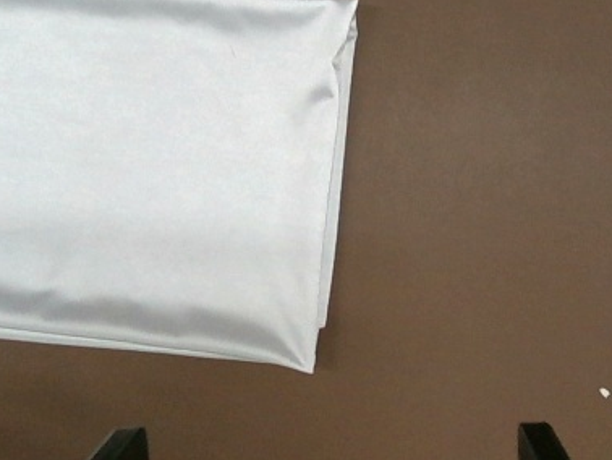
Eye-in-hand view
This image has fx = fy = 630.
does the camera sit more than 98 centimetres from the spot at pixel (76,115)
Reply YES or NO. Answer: NO.
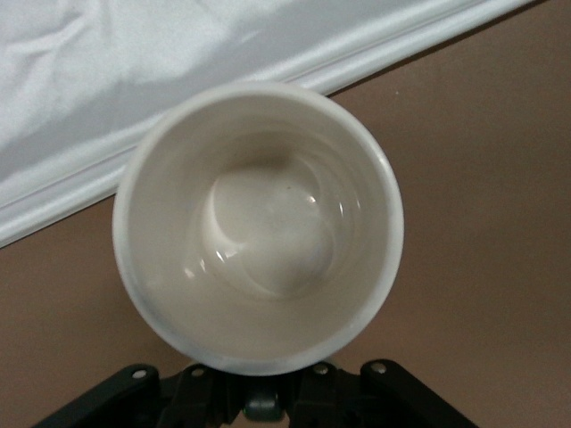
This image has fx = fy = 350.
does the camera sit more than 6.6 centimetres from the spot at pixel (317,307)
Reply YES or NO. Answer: YES.
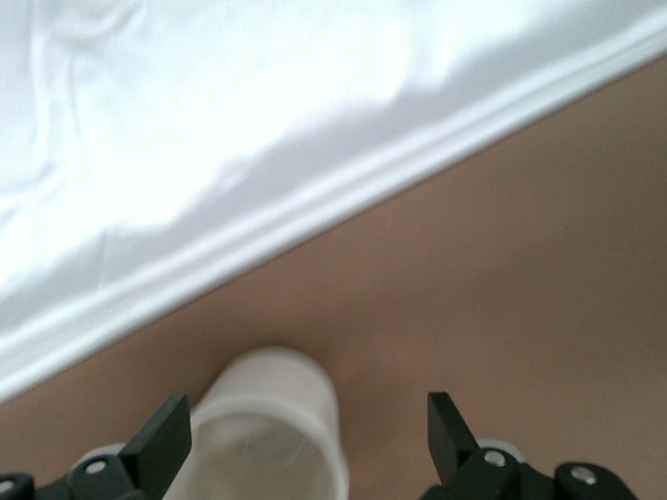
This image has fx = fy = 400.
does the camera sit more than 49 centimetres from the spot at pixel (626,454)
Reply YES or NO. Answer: NO.
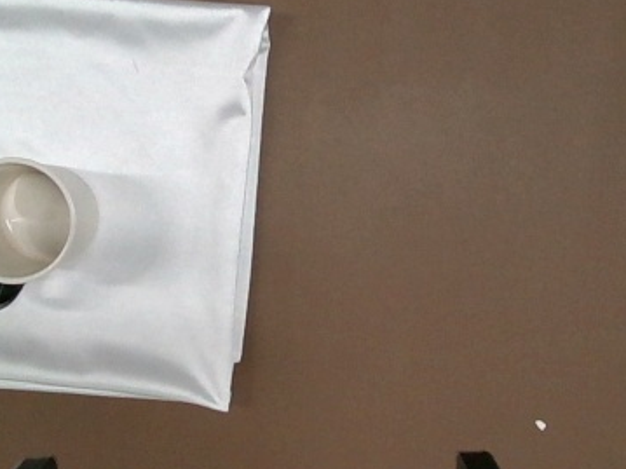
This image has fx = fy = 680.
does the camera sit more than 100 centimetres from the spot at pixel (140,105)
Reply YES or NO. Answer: NO.
